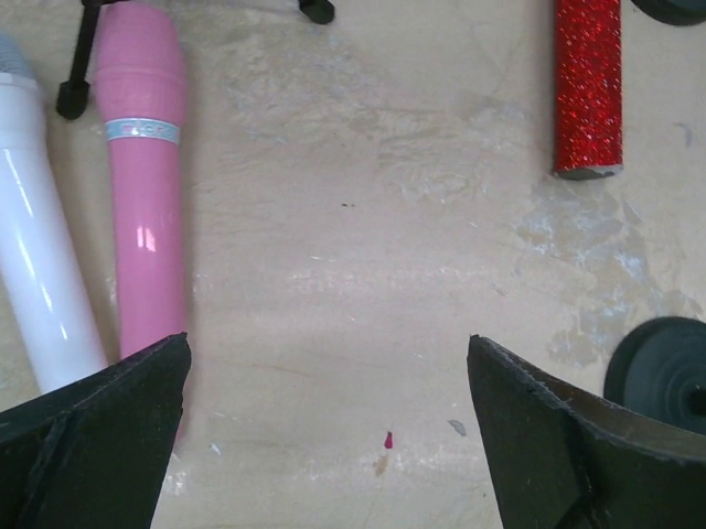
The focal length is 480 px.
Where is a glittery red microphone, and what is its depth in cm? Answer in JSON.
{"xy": [588, 30], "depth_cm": 29.5}
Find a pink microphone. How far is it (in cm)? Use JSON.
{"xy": [140, 82], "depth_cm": 23.4}
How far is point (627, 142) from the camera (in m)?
0.335
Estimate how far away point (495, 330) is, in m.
0.307
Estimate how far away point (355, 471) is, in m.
0.284
